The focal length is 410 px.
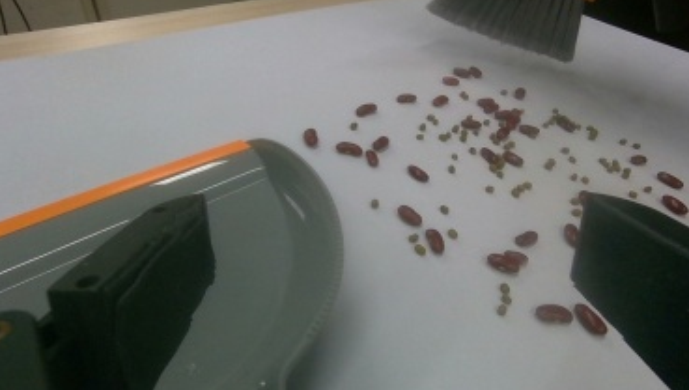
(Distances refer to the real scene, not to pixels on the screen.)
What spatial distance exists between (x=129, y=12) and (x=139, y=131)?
51.82 inches

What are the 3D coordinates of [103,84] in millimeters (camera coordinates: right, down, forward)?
(-171, -79, 286)

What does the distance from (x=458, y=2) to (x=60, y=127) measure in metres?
0.329

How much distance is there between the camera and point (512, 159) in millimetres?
271

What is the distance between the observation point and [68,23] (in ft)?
3.902

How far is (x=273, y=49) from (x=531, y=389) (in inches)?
12.37

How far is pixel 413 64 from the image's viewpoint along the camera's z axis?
365 mm

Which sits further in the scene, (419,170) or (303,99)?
(303,99)

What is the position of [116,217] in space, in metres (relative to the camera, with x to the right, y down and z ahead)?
(-0.112, 0.011, 0.199)

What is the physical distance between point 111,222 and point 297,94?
0.530ft

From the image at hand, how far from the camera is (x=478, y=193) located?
247mm

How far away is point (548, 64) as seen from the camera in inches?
15.86

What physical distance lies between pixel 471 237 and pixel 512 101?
171 mm

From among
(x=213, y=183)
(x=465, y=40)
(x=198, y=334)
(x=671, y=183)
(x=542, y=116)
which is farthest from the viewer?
(x=465, y=40)

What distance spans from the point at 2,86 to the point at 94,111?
69 millimetres

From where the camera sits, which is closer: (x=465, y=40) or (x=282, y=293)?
(x=282, y=293)

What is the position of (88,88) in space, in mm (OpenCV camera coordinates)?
(-179, -75, 281)

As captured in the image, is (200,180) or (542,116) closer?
(200,180)

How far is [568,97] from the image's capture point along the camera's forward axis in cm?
35.3

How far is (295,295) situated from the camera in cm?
18.2

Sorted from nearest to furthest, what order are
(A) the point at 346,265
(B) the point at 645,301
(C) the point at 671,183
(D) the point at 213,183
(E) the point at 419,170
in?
1. (B) the point at 645,301
2. (A) the point at 346,265
3. (D) the point at 213,183
4. (E) the point at 419,170
5. (C) the point at 671,183

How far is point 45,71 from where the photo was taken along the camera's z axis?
0.952ft

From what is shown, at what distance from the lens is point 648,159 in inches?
11.72
